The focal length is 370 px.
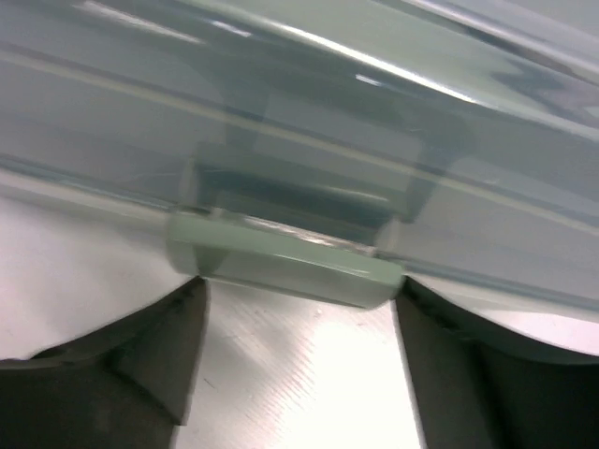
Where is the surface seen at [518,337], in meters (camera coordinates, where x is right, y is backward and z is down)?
(0.050, -0.084, 0.026)

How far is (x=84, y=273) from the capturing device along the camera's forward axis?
24.4 centimetres

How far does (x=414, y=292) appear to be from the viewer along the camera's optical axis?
12.3 centimetres

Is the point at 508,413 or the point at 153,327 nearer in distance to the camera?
the point at 508,413

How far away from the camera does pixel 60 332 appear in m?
0.23

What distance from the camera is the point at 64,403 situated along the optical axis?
60 millimetres

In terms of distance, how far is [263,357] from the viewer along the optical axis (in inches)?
9.92

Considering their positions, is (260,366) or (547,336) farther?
(547,336)

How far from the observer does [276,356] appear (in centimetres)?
25.4

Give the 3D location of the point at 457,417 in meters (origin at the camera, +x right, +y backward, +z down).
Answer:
(0.038, -0.087, 0.046)

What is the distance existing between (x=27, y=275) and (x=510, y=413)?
27.4 centimetres

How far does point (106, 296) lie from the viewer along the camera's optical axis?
242 millimetres

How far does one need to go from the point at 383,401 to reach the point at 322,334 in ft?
0.22

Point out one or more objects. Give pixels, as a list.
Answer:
- sage-green latch (290, 262)

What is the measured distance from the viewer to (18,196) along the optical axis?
0.25 metres

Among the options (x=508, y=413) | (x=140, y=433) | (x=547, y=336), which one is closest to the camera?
(x=508, y=413)

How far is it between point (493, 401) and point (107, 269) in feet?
0.80

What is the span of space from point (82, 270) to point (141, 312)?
6.79 inches
